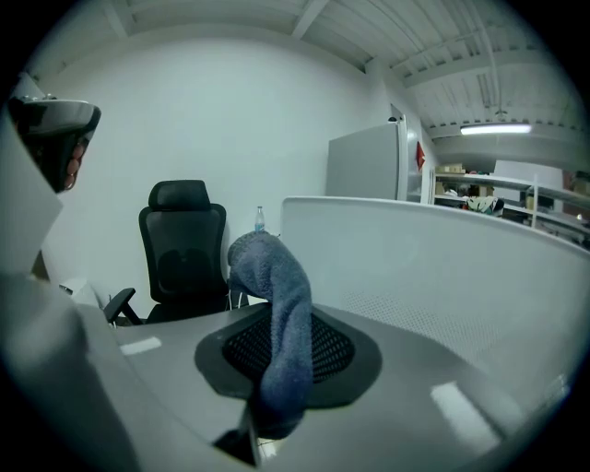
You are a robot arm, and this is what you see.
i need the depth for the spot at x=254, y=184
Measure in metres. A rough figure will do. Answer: It's roughly 0.88 metres from the lens.
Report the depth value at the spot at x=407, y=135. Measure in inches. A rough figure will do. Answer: Around 19 inches.
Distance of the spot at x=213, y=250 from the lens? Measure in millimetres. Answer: Roughly 754 millimetres from the viewpoint.
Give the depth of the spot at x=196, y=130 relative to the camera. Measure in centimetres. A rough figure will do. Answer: Its depth is about 65 centimetres.
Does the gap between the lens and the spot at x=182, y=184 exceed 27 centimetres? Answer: yep
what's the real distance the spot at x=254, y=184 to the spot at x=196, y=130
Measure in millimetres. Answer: Straight line: 532 millimetres.
